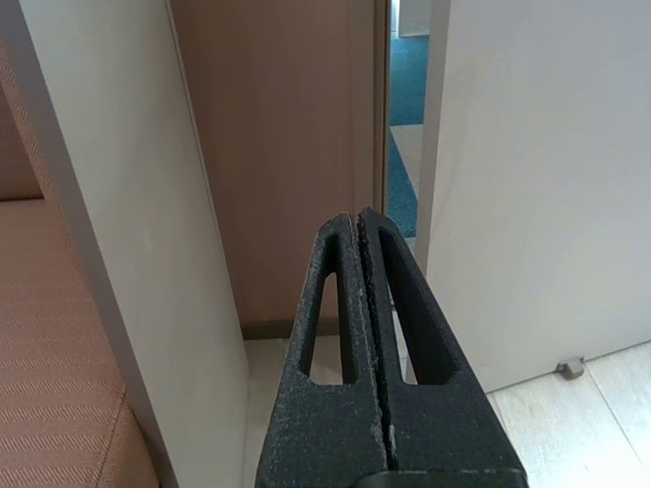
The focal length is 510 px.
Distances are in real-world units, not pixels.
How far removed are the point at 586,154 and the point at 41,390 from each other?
70.1 centimetres

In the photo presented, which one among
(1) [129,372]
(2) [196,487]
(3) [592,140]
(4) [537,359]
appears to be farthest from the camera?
(4) [537,359]

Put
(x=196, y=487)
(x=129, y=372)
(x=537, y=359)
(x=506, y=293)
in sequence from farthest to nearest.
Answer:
(x=537, y=359) → (x=506, y=293) → (x=196, y=487) → (x=129, y=372)

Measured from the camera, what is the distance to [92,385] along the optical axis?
0.475m

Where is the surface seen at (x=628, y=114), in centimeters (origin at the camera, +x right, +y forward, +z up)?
(38.5, 65.4, 16.6)

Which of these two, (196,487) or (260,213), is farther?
(260,213)

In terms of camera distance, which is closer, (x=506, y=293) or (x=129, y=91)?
(x=129, y=91)

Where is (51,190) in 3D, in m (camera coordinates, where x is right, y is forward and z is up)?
(-0.195, 0.350, 0.038)

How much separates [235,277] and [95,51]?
66.5 cm

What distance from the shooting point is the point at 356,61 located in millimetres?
794

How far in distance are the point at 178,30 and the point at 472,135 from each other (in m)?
0.456

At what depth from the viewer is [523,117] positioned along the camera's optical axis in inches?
24.24

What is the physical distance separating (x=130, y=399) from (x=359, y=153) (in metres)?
0.585

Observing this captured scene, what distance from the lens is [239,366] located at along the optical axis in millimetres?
904

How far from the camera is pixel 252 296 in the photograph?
1.060 metres

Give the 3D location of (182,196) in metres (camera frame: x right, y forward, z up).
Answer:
(-0.180, 0.627, 0.060)

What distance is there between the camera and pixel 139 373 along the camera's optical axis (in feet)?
1.413

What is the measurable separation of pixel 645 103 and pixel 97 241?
666 mm

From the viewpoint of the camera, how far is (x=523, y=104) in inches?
23.85

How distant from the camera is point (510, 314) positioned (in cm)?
83.1

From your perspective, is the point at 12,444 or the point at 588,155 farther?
the point at 588,155

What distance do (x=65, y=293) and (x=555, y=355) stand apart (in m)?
0.825

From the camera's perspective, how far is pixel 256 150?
86.7 cm
